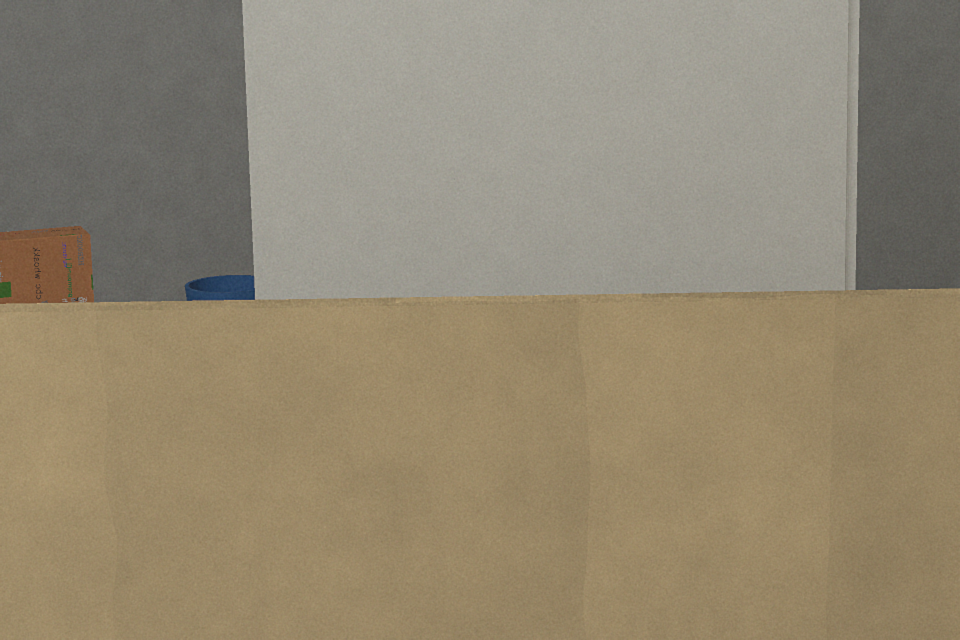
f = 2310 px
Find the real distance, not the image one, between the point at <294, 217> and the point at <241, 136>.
9.8 feet
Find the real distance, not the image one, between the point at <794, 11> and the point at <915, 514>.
1.5 feet
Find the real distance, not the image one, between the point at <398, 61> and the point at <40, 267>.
1.1 feet
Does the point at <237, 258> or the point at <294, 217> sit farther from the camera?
The point at <237, 258>
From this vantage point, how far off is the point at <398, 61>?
5.1 feet
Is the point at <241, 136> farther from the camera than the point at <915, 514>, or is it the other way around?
The point at <241, 136>
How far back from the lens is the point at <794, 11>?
4.9 feet
